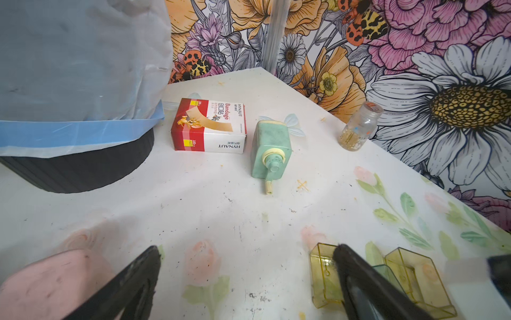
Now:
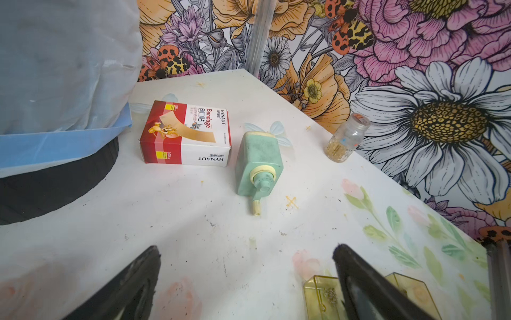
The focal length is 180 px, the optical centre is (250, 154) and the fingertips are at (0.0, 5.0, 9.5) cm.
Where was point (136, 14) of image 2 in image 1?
[168, 27]
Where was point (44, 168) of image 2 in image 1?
[105, 148]
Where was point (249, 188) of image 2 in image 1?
[262, 171]
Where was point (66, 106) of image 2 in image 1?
[120, 100]
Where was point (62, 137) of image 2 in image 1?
[117, 124]
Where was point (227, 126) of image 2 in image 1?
[244, 118]
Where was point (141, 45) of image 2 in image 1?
[172, 51]
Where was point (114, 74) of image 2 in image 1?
[153, 75]
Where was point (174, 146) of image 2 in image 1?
[198, 134]
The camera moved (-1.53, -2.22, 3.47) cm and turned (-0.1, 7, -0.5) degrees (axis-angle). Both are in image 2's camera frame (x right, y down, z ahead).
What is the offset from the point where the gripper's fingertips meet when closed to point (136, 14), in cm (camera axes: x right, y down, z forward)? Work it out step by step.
Same point in image 1: (168, 27)
Lens distortion: small
With the camera's turn undone = (168, 27) rotated by (0.1, -7, 0.5) degrees = (141, 17)
Shift in x = 141 − 136 = 5 px, too small to triangulate
Depth ≈ 16.3 cm
Right of the camera ≈ -10.3 cm
Down from the camera ≈ -11.9 cm
Offset = (right, down, depth) − fingertips = (-10.3, -11.9, 16.3) − (0.0, 5.0, 9.5) = (-10.3, -16.9, 6.8) cm
Would closing now pinch that exact spot? no
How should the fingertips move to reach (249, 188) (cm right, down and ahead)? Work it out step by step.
Same point in image 1: (262, 171)
Lens distortion: small
With the camera's turn undone = (262, 171) rotated by (0.1, -7, 0.5) degrees = (240, 171)
Shift in y = 171 − 188 = -17 px
Pixels from centre = 171 − 154 = 17 px
Depth = (focal length × move down − pixels from centre × move ahead) ÷ shift = (180 × (-2.22) − 17 × 3.47) ÷ (-17) = (-399.6 − 58.99) ÷ (-17) = -458.59 ÷ (-17) = 27.0 cm
Right of the camera ≈ -0.1 cm
Down from the camera ≈ 4.7 cm
Offset = (right, down, depth) − fingertips = (-0.1, 4.7, 27.0) − (0.0, 5.0, 9.5) = (-0.1, -0.3, 17.5) cm
Would closing now pinch that exact spot? no
